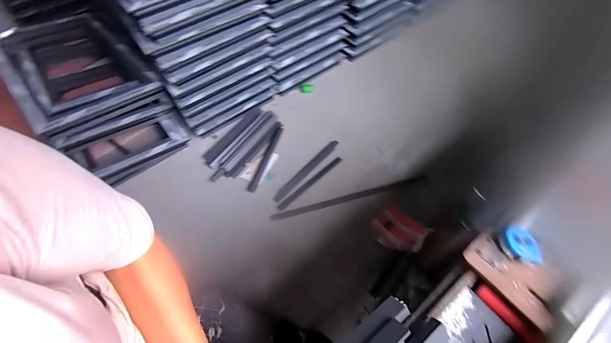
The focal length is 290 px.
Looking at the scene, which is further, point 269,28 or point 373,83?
point 373,83

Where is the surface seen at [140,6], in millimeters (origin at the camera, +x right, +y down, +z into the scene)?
(-585, -586, 1040)

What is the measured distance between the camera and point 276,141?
5.469 feet

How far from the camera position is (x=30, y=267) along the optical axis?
19.1cm

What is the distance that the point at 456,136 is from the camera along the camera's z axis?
1474 mm

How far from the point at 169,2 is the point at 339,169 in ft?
3.42

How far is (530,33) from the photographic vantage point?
1468 mm

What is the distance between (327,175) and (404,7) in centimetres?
134.7

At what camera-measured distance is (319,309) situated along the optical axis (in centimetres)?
120.5

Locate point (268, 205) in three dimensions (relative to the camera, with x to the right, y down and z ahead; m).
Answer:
(-0.187, 0.174, 1.487)

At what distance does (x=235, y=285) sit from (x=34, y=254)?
1199mm

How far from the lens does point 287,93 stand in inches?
72.27

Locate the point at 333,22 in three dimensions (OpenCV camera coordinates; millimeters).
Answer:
(162, -870, 1703)

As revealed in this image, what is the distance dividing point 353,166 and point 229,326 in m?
0.95

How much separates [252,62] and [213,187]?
67.2 cm

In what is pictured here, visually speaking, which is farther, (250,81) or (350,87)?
(350,87)

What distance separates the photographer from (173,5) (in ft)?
3.59

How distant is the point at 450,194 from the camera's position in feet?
4.47

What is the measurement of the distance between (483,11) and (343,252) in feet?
5.13

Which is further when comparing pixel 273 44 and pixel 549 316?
pixel 273 44

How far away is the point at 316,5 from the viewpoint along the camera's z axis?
1548 mm

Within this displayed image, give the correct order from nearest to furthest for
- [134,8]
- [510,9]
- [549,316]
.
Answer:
[549,316], [134,8], [510,9]

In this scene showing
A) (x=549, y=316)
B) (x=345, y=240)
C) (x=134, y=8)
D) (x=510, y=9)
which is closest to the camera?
(x=549, y=316)
